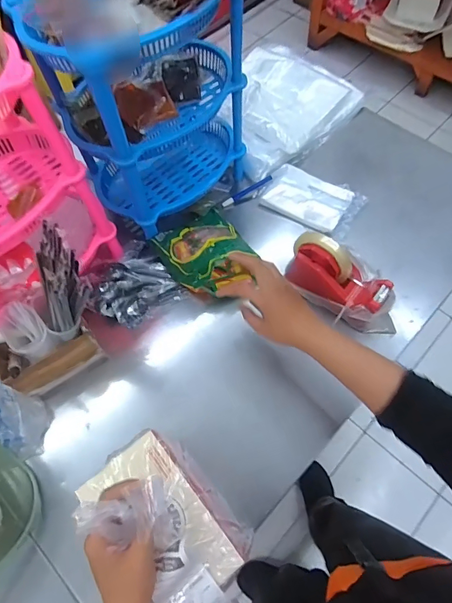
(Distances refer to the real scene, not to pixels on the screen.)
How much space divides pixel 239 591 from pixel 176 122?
1252 mm

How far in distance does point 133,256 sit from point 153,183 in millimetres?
162

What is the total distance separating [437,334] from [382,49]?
1503 millimetres

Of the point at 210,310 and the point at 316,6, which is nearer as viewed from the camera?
the point at 210,310

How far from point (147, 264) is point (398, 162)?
0.62 meters

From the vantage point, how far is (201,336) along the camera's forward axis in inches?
27.20

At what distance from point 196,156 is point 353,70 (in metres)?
1.85

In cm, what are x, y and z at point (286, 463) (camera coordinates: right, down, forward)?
(9.0, 24.0, 56.0)

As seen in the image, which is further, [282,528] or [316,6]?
[316,6]

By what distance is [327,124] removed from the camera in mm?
812

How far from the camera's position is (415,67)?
6.470ft

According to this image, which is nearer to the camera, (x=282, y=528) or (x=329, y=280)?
(x=329, y=280)

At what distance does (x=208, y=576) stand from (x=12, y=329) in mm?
400

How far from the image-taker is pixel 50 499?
565 mm

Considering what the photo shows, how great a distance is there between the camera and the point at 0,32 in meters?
0.46

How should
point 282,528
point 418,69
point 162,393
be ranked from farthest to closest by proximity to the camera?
point 418,69, point 282,528, point 162,393

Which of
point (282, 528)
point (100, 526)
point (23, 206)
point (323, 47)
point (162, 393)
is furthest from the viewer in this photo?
point (323, 47)

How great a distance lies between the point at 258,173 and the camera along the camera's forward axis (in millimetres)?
768

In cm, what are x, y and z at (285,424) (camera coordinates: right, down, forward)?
(9.5, 19.5, 60.0)

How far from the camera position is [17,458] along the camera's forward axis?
57.0cm

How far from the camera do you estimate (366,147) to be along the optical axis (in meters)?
0.92

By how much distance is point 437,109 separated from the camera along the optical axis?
2024 millimetres

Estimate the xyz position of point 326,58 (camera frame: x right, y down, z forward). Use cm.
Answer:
(57.4, -138.1, 224.6)
